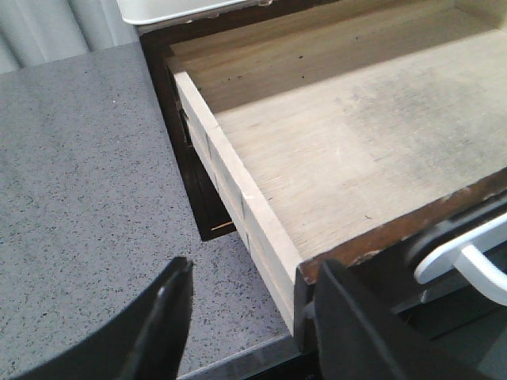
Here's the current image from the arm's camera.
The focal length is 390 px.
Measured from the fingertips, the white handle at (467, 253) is 11 cm away.
